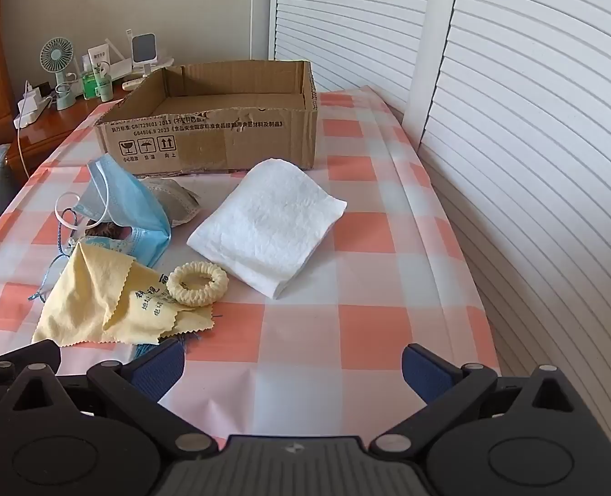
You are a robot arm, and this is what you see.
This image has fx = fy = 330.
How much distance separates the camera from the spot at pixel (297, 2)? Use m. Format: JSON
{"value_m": 0.783}
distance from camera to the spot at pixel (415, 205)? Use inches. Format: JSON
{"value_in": 13.9}
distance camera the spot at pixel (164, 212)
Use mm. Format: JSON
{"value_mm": 281}
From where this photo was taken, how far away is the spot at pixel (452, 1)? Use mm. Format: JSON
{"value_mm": 336}
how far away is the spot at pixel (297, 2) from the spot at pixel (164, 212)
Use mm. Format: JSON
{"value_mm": 845}
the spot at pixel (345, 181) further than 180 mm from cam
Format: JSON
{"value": true}
